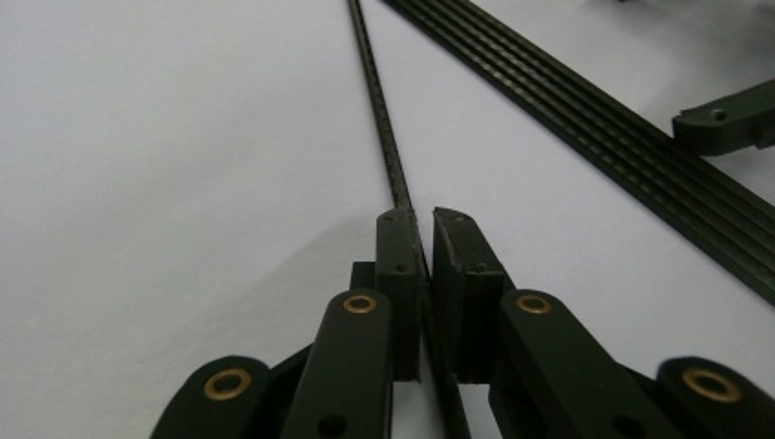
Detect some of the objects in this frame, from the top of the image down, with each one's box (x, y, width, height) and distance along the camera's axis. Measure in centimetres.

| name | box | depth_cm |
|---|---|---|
| black ridged strip | [388, 0, 387, 305] | 12.3 |
| black ridged strip | [349, 0, 121, 439] | 9.5 |

